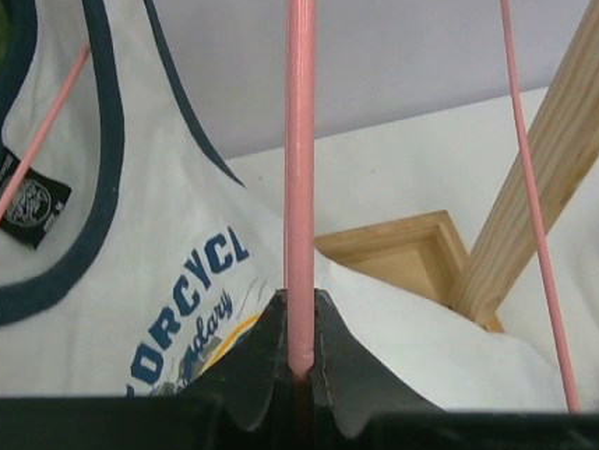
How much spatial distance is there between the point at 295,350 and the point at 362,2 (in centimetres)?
57.4

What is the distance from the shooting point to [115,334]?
285 millimetres

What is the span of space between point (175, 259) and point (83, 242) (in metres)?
0.081

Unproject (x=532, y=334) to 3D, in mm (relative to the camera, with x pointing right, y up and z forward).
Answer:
(246, -116, 572)

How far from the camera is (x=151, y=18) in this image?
12.86 inches

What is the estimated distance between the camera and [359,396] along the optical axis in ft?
0.261

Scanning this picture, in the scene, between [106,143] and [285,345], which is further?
[106,143]

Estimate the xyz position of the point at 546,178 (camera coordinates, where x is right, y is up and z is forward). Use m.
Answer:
(0.160, 0.030, 0.352)

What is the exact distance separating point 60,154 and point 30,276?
0.225ft

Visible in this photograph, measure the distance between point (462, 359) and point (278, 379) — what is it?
0.442m

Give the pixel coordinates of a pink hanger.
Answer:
(302, 176)

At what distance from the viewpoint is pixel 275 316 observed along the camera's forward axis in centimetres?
12.2

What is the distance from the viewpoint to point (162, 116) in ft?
1.124

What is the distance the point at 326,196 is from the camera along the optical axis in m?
0.683

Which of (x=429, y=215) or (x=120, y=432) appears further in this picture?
(x=429, y=215)

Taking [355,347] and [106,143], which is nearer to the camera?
[355,347]

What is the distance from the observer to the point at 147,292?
0.312 metres

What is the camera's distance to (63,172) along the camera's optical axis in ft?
0.932
